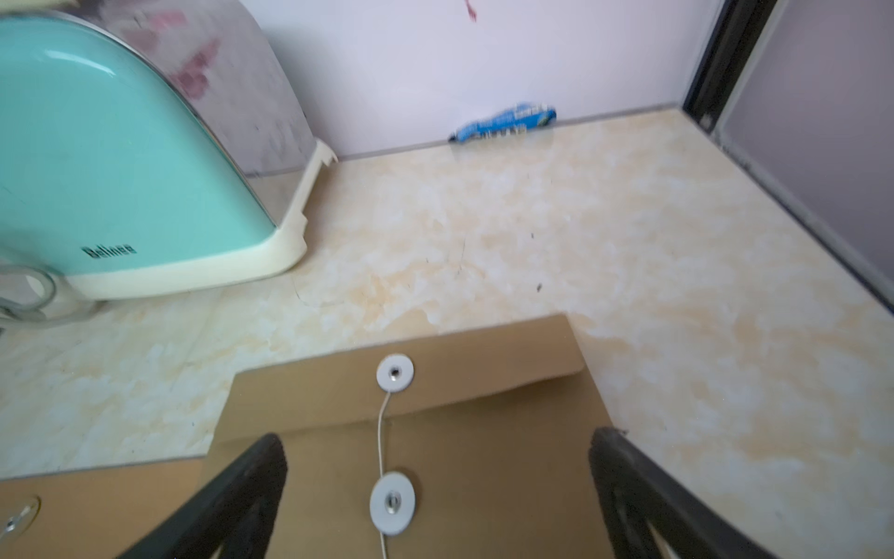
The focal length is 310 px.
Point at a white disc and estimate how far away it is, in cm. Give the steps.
Pixel: (392, 499)
Edge pixels: (369, 504), (415, 504)
Apparent size = 415 − 369 = 46 px
Physical size ≈ 2.4 cm
Distance from the camera = focal length × physical size / apparent size = 310 × 2.4 / 46 = 16.2 cm
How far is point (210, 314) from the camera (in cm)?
27.1
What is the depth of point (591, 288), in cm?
22.5
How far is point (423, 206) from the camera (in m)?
0.316
